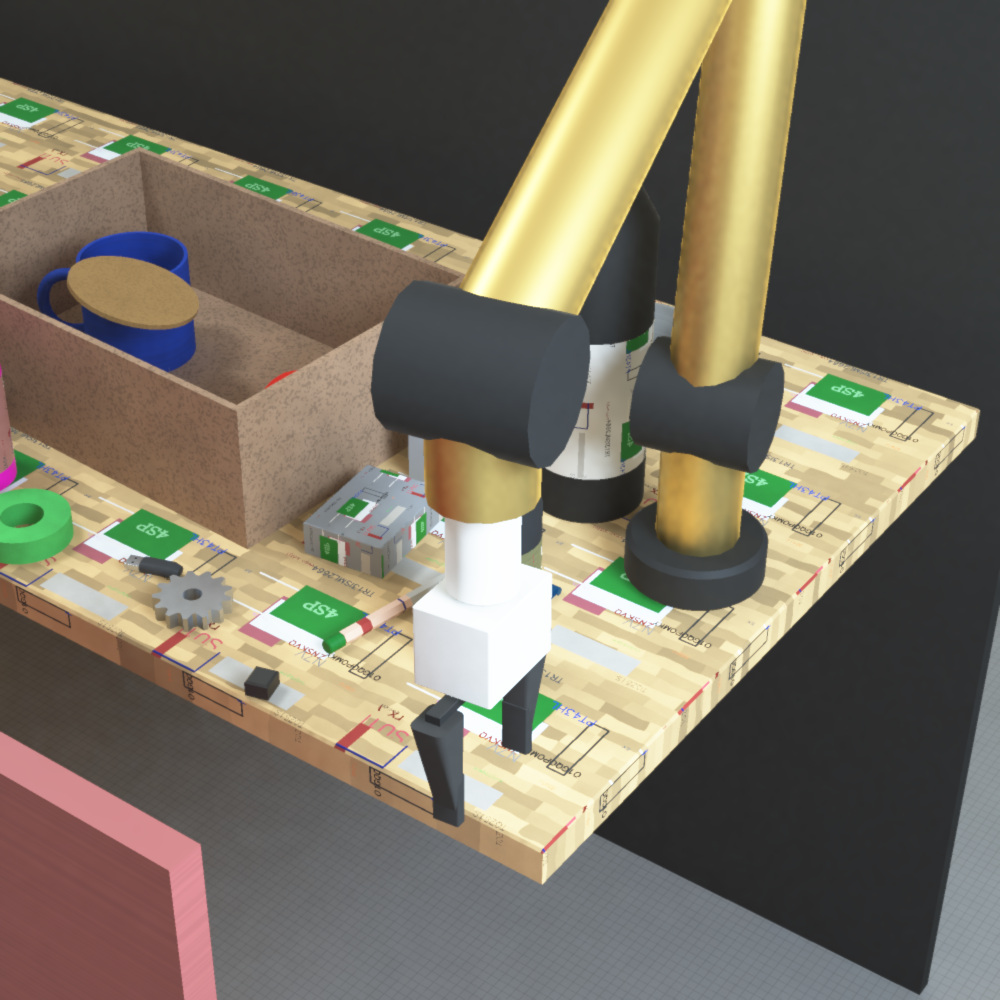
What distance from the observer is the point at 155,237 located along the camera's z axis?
1.684m

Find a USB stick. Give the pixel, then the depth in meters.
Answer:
(153, 566), 1.434 meters

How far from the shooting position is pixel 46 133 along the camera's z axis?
2.071 metres

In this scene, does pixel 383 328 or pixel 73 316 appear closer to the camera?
pixel 383 328

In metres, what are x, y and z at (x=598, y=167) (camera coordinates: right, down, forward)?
(0.050, -0.170, 1.017)

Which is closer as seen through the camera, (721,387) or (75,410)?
(721,387)

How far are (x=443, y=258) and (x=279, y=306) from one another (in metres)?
0.194

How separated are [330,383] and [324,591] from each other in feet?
0.522

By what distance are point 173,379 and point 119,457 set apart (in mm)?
117

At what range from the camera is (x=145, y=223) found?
1.793 m

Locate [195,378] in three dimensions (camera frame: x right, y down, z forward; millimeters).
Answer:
(-254, -101, 1661)

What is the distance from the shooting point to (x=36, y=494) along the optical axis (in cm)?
149.0

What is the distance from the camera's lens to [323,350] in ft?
5.583

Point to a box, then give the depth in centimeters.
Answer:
(371, 522), 144.8 centimeters

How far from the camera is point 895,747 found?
199.9cm

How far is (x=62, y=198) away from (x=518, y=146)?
46.0 cm

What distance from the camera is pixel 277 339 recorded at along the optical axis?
1716mm

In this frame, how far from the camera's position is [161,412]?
1459 mm
